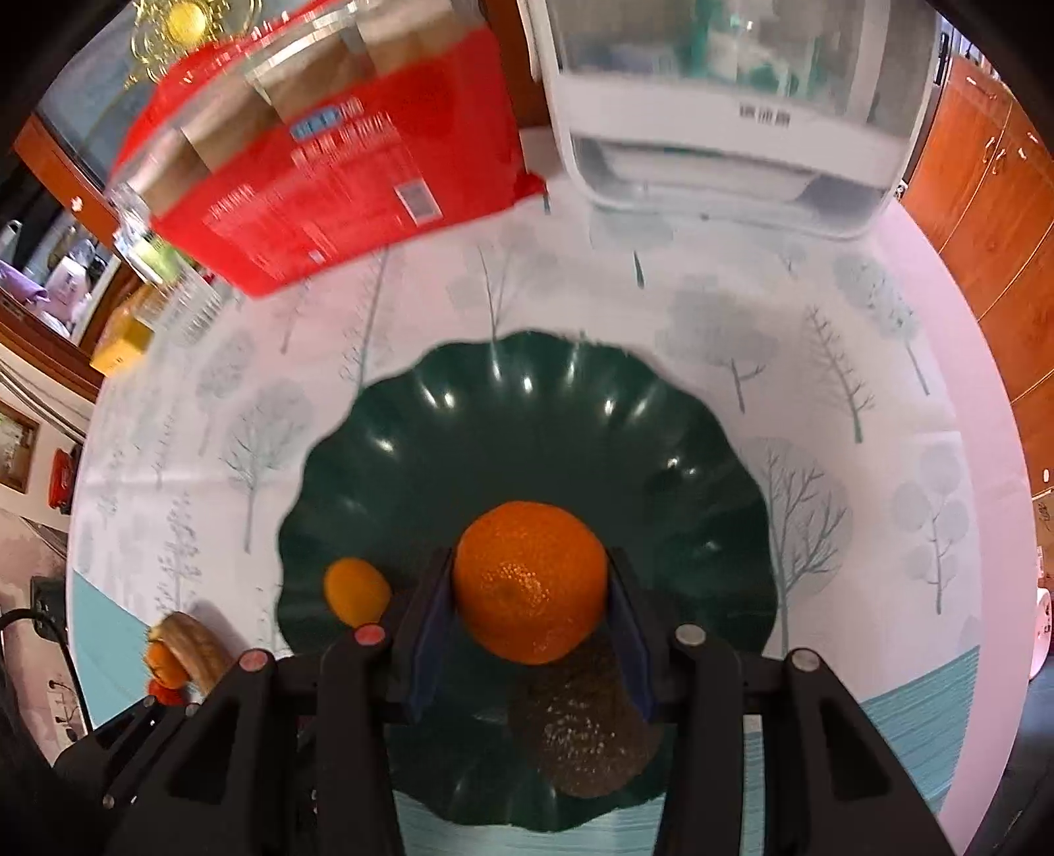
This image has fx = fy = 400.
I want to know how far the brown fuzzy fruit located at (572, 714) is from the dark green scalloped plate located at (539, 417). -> 134 mm.
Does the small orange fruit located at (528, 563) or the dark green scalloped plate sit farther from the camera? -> The dark green scalloped plate.
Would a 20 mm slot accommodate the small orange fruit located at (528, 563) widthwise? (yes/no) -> No.
